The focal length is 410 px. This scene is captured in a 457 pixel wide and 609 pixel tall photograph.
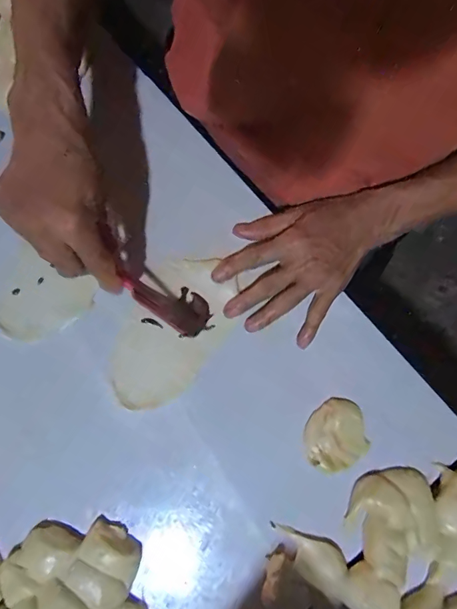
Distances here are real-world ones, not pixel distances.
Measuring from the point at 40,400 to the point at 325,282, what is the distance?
0.314 m

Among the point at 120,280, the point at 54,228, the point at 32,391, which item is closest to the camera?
the point at 54,228

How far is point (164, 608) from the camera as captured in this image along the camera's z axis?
0.361 meters

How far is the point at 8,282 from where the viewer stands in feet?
1.316

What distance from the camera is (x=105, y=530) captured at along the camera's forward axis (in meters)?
0.358

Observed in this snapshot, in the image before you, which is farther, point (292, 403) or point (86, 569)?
point (292, 403)

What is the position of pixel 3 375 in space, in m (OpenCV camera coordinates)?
(-0.226, 0.071, 0.408)

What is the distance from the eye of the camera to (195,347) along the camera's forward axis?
15.48 inches

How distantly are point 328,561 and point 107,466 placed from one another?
0.232 m

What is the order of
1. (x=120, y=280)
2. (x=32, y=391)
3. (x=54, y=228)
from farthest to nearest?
(x=32, y=391), (x=120, y=280), (x=54, y=228)

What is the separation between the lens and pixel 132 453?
1.420 feet

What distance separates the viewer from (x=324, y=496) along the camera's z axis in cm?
37.0

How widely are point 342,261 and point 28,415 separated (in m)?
0.348

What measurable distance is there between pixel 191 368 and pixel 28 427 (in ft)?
0.595

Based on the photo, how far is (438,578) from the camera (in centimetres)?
34.7

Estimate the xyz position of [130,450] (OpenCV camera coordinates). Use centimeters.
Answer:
(-10.5, 15.6, 43.4)

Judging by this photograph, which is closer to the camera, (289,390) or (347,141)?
(347,141)

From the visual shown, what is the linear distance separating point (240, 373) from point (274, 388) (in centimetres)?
4.4

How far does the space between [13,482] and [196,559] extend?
0.628 feet

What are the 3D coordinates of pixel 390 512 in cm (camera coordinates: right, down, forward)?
(14.2, 18.3, 35.7)

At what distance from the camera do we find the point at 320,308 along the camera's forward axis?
38.0cm

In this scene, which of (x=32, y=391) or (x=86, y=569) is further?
(x=32, y=391)

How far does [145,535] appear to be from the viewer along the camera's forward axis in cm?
39.5
